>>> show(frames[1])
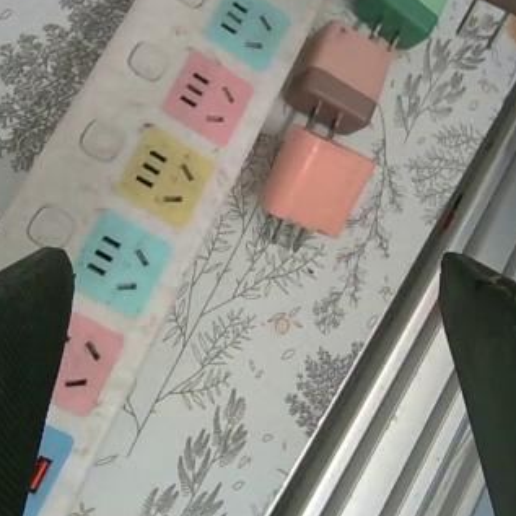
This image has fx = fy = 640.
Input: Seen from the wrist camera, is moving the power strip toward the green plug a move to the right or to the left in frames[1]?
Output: Right
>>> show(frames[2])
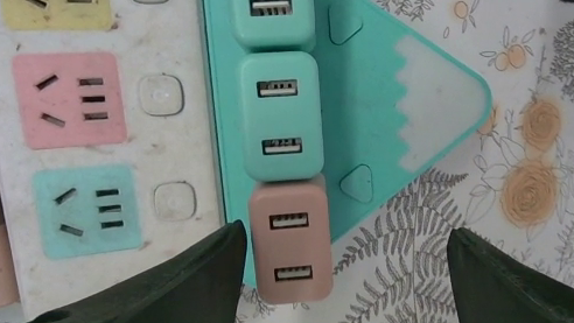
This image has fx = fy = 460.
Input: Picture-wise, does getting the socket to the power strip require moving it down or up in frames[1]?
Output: Down
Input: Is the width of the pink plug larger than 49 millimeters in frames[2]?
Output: No
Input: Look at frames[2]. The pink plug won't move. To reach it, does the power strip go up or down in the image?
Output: Down
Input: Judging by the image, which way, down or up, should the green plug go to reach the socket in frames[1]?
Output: Down
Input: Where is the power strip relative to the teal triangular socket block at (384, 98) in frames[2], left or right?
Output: Left
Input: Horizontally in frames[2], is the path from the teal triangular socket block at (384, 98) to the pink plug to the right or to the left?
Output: Left
